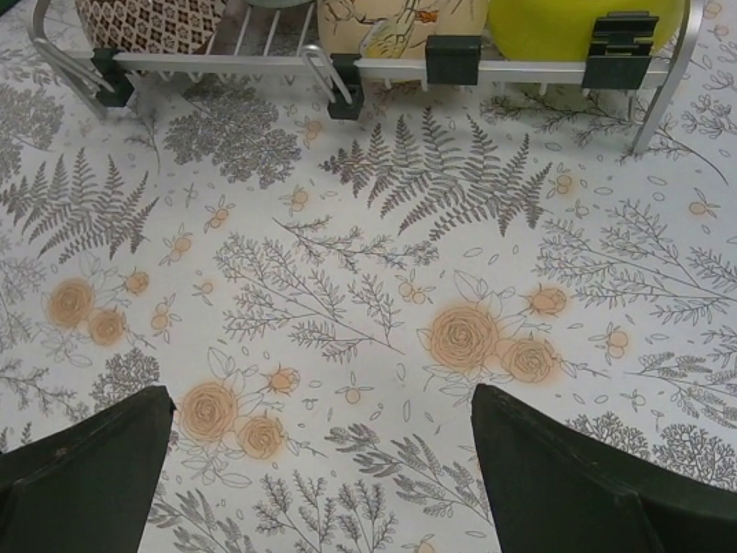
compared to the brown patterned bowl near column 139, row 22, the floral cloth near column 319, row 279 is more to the right in this shot.
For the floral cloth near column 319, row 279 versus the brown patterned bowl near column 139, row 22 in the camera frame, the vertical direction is down.
